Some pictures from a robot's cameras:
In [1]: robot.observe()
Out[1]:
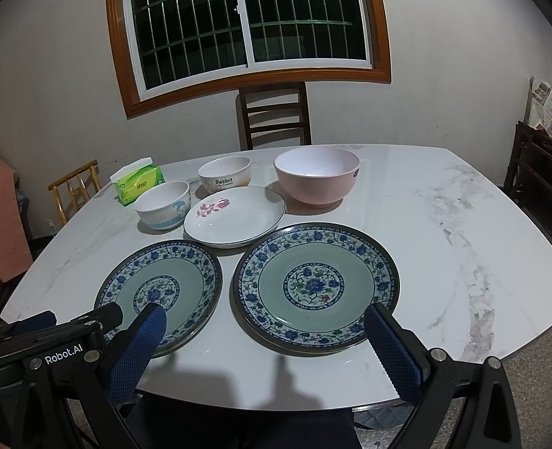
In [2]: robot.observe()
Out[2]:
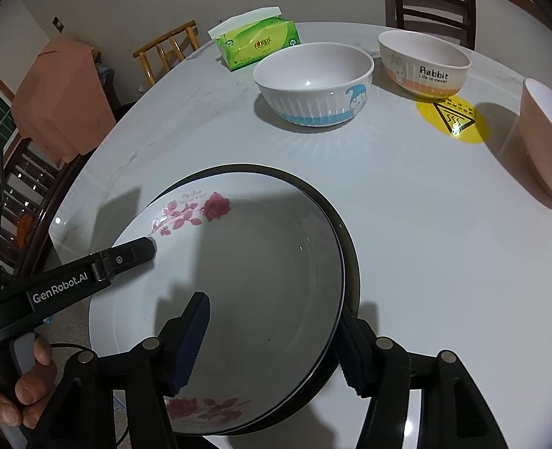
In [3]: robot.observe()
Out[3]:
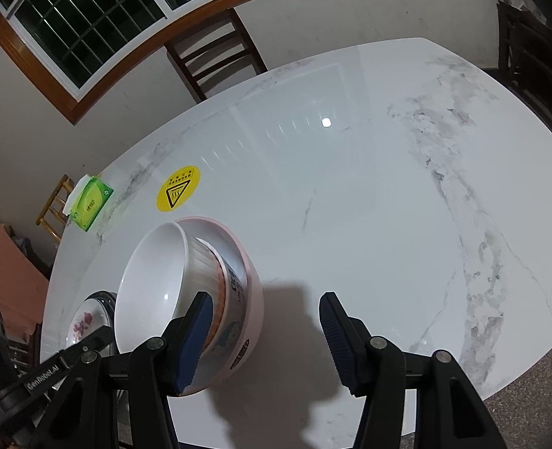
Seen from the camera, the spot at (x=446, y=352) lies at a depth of 6.1 centimeters.
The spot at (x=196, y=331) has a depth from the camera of 8.6 centimeters.
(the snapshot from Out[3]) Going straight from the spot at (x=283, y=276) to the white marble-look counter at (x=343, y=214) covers 8.9 centimeters.
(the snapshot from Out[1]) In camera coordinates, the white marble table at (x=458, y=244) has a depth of 30.1 centimeters.
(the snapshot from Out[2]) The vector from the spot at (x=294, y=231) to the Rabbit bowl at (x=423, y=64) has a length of 20.9 centimeters.
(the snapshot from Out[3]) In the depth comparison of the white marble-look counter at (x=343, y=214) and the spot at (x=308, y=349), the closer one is the spot at (x=308, y=349).
